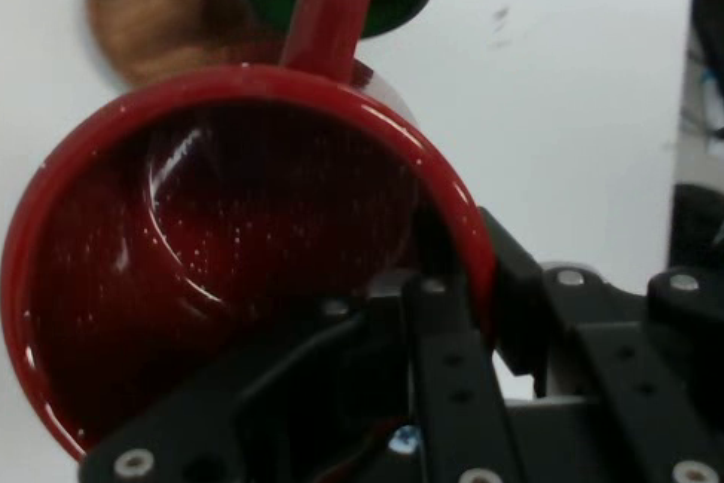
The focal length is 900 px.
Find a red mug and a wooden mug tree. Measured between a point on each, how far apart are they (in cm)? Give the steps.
Red mug: at (229, 192), depth ≈ 23.1 cm
Wooden mug tree: at (167, 12), depth ≈ 46.6 cm
Difference across the image ≈ 9.9 cm
Depth difference = 46.6 - 23.1 = 23.5 cm
Total distance = √(difference across the image² + depth difference²) = √(9.9² + 23.5²) = 25.5 cm
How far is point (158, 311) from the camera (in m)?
0.221
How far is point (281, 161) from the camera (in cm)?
22.9
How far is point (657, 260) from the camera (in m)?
0.460
